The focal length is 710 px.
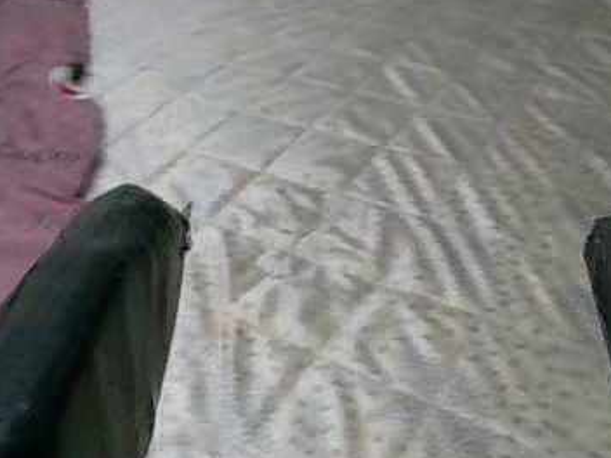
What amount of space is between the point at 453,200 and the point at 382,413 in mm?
263

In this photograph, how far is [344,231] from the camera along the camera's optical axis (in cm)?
69.1

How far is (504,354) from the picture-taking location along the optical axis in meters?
0.563

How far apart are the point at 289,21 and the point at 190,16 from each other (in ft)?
0.533

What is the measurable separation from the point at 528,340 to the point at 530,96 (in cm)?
39.6

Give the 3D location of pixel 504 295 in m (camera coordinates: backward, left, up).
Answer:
(-0.611, -0.172, -0.058)

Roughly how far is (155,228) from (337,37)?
0.964 m

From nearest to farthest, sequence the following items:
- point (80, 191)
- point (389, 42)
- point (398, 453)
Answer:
1. point (398, 453)
2. point (80, 191)
3. point (389, 42)

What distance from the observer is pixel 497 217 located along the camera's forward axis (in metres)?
0.689

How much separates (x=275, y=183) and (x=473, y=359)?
0.976ft

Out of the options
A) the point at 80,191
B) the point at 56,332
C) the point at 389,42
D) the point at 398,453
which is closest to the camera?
the point at 56,332

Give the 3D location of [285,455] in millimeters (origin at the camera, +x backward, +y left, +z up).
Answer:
(-515, 14, -161)

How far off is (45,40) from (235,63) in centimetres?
28.3

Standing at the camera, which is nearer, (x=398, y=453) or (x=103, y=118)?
(x=398, y=453)

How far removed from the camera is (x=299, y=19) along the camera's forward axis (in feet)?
3.503

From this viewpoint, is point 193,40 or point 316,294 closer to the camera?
point 316,294

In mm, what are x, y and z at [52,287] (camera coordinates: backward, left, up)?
(-72, 25, -6)

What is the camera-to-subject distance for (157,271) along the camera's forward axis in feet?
0.292

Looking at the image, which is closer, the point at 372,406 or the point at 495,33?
the point at 372,406

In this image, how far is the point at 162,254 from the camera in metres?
0.092

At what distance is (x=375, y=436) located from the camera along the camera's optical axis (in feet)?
1.706

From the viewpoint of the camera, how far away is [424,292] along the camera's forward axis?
2.042 feet

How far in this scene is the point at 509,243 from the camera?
0.660 m
